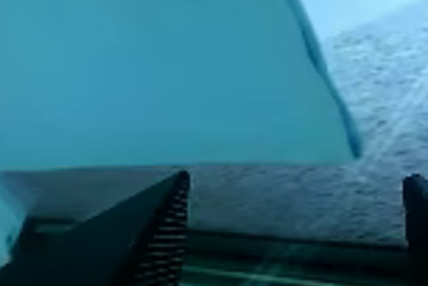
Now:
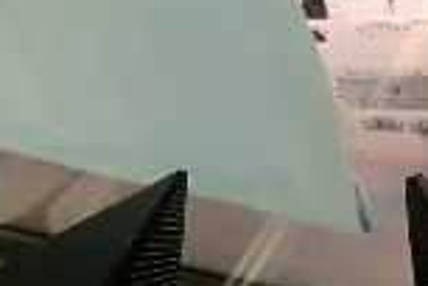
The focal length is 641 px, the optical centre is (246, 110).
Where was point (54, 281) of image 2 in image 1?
on the gripper
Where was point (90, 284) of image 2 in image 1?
on the gripper
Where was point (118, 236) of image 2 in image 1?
on the gripper
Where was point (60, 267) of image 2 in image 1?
on the gripper
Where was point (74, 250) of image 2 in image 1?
on the gripper
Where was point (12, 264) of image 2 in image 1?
on the gripper
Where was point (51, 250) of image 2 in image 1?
on the gripper
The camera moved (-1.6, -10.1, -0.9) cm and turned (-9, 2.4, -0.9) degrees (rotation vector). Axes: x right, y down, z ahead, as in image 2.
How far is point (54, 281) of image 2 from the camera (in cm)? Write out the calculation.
Match in image 1: it moves with the camera, so can't triangulate
Estimated depth ≈ 11.2 cm
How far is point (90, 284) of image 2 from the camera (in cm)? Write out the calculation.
Match in image 1: it moves with the camera, so can't triangulate
Estimated depth ≈ 12.2 cm
